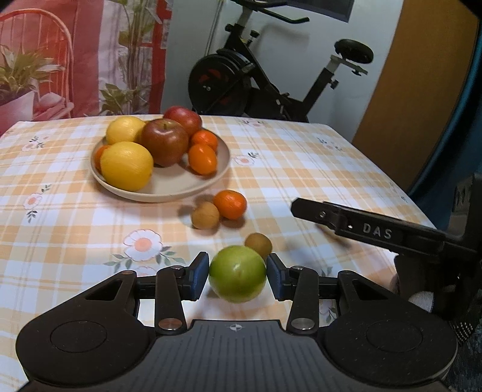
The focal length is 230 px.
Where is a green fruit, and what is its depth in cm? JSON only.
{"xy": [237, 273], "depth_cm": 13.2}
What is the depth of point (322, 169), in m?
0.384
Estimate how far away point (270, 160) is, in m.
0.368
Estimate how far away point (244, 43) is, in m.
1.044
